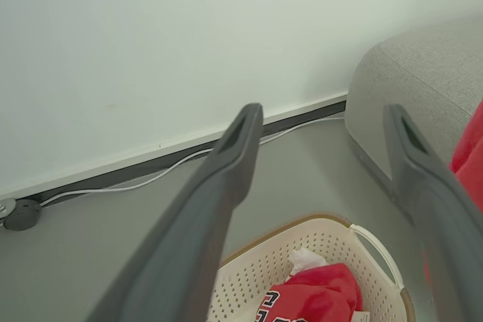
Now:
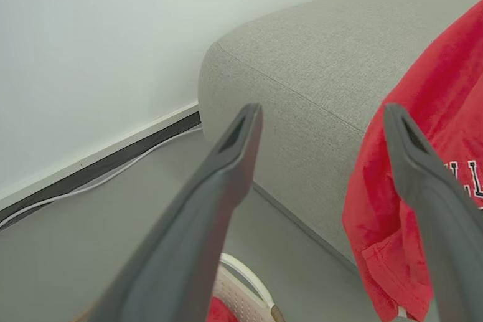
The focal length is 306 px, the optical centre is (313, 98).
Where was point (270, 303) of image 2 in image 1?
[400, 284]
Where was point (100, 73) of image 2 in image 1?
[277, 58]
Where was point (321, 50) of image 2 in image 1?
out of view
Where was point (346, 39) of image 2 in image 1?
out of view
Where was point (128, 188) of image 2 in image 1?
[276, 154]
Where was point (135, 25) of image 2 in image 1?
[311, 22]
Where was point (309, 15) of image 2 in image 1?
[469, 33]
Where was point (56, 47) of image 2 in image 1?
[255, 32]
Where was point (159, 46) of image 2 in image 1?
[323, 42]
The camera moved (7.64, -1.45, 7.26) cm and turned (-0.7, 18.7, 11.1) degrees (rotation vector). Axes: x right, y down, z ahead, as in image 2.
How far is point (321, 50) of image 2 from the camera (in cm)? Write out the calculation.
Match in image 1: out of view, so can't triangulate
Depth ≈ 47.6 cm
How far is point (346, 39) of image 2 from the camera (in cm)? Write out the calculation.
Match in image 1: out of view, so can't triangulate
Depth ≈ 50.7 cm
